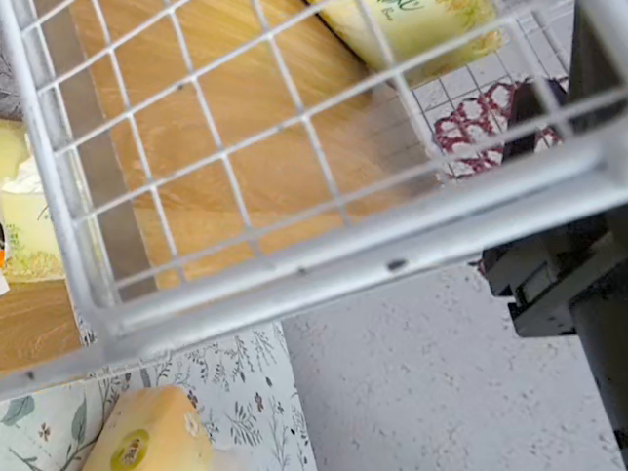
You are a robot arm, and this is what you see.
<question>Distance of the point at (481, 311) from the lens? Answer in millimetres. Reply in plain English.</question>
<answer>The point at (481, 311) is at a depth of 828mm.</answer>
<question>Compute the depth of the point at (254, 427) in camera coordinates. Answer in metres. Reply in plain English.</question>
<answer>The point at (254, 427) sits 0.69m from the camera.</answer>
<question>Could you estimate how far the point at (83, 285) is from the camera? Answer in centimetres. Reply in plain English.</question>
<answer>The point at (83, 285) appears at a camera distance of 10cm.</answer>
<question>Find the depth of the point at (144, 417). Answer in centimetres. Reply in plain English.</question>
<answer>The camera is separated from the point at (144, 417) by 46cm.</answer>
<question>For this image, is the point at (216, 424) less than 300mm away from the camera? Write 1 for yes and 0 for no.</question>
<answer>0</answer>
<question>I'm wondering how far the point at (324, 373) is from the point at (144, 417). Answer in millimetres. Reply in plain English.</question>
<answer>The point at (144, 417) and the point at (324, 373) sit about 427mm from each other.</answer>
